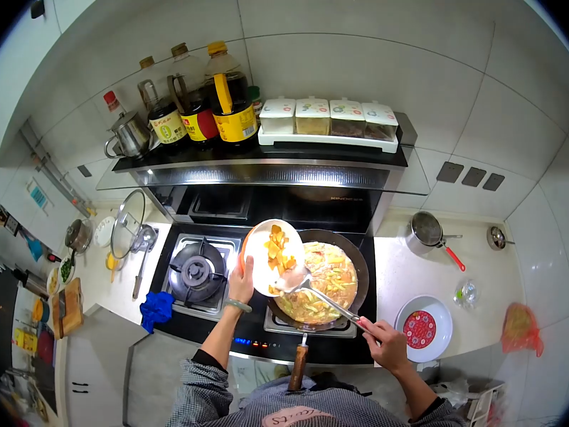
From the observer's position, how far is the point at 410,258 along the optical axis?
73.5 centimetres

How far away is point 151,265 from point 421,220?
1.12 meters

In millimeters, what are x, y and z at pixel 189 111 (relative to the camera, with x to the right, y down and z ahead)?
(-217, -236, 429)

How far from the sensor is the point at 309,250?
71.0 cm

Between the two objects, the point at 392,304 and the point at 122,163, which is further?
the point at 392,304

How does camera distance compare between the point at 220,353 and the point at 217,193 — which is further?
the point at 217,193

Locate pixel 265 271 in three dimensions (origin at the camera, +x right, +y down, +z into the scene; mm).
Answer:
(-49, 150, 552)

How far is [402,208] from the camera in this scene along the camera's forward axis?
2.674 ft

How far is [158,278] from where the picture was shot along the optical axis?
779mm

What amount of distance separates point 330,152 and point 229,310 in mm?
411

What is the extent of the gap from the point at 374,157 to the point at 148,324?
0.94 m

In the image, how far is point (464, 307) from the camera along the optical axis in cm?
55.3

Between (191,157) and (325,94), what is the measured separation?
37.4 centimetres

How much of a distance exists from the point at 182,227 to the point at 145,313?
1.408ft

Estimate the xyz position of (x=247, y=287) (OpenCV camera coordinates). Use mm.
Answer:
(-82, 163, 463)

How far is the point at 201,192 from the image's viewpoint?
1.00 meters

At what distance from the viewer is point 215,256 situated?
2.617 feet

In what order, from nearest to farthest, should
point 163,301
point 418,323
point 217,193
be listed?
point 418,323 → point 163,301 → point 217,193

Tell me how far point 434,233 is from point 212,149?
2.602ft

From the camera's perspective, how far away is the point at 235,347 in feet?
2.10

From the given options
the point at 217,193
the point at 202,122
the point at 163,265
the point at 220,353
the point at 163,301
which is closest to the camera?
the point at 220,353

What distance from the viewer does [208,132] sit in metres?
0.47

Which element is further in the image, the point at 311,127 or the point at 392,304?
the point at 392,304
